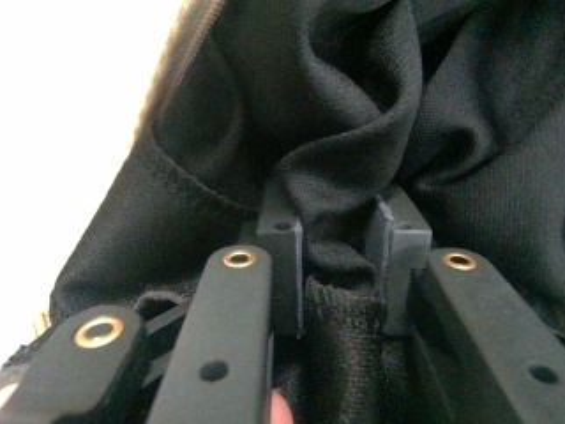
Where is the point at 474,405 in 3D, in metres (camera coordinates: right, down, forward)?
(0.029, 0.029, 0.056)

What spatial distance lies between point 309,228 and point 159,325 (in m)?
0.040

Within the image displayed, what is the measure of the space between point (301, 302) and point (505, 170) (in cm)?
6.2

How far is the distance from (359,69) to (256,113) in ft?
0.096

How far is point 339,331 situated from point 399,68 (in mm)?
61

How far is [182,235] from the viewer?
0.332 ft

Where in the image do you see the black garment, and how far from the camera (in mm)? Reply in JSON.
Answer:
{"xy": [493, 133], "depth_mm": 100}

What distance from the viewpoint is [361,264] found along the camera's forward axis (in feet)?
0.300

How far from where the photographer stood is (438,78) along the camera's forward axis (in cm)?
10.0

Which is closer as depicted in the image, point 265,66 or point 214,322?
point 214,322

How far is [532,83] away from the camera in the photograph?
0.316ft

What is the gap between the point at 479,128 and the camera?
9.8 cm

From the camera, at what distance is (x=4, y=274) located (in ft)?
0.519

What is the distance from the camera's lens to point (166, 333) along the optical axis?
0.073 meters

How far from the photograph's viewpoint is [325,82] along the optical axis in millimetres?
88

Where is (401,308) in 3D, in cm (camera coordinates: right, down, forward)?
(2.7, 2.2, 8.5)

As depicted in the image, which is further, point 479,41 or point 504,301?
point 479,41
